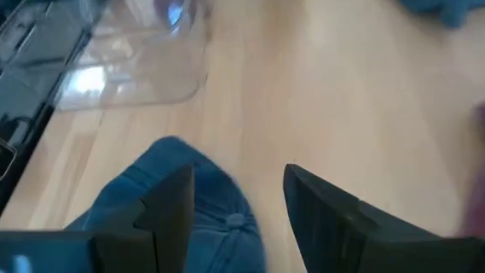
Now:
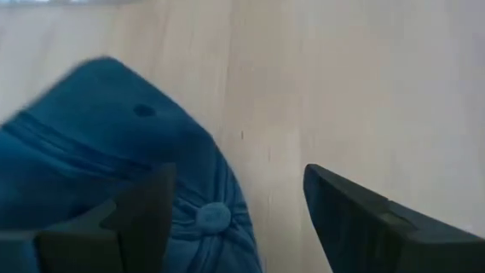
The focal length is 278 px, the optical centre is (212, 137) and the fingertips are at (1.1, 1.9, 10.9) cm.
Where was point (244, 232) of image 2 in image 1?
[253, 227]
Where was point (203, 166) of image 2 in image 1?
[229, 196]
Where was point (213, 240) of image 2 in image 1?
[235, 230]
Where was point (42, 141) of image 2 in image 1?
[143, 181]
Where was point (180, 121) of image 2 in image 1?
[214, 169]
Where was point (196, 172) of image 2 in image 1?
[225, 200]
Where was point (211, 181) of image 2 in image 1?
[233, 203]
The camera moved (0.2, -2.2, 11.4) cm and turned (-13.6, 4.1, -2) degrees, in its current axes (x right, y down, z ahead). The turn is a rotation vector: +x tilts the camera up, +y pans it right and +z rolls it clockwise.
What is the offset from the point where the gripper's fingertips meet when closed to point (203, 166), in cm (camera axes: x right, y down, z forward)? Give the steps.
In image 1: (229, 196)
Lens distortion: small
Without the rotation = (229, 196) rotated by (13.6, -4.1, 2) degrees = (208, 129)
Parallax in y = 129 − 166 = -37 px
Pixels from centre = 129 − 137 = -8 px
Depth = (focal length × move down − pixels from centre × move ahead) ÷ parallax = (278 × (-2.2) − (-8) × 11.4) ÷ (-37) = (-611.6 − (-91.2)) ÷ (-37) = -520.4 ÷ (-37) = 14.1 cm
Right of the camera = (x − centre x) × depth ÷ focal length = (203 − 212) × 14.1 ÷ 278 = -0.5 cm
Down from the camera = (y − centre y) × depth ÷ focal length = (166 − 137) × 14.1 ÷ 278 = 1.5 cm
From the fingertips = (right, down, depth) − fingertips = (-0.5, 1.5, 14.1) − (1.1, 1.9, 10.9) = (-1.6, -0.4, 3.2) cm
Would the fingertips close on that exact spot? no
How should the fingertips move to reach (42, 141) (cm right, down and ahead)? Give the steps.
In image 1: (143, 181)
Lens distortion: small
Without the rotation = (143, 181) rotated by (13.6, -4.1, 2) degrees = (122, 112)
Parallax in x = 122 − 42 = 80 px
Pixels from centre = 122 − 212 = -90 px
Depth = (focal length × move right − pixels from centre × move ahead) ÷ parallax = (278 × 0.2 − (-90) × 11.4) ÷ 80 = (55.6 − (-1026)) ÷ 80 = 1081.6 ÷ 80 = 13.5 cm
Right of the camera = (x − centre x) × depth ÷ focal length = (42 − 212) × 13.5 ÷ 278 = -8.3 cm
Down from the camera = (y − centre y) × depth ÷ focal length = (141 − 137) × 13.5 ÷ 278 = 0.2 cm
From the fingertips = (right, down, depth) − fingertips = (-8.3, 0.2, 13.5) − (1.1, 1.9, 10.9) = (-9.4, -1.7, 2.6) cm
Would the fingertips close on that exact spot? no
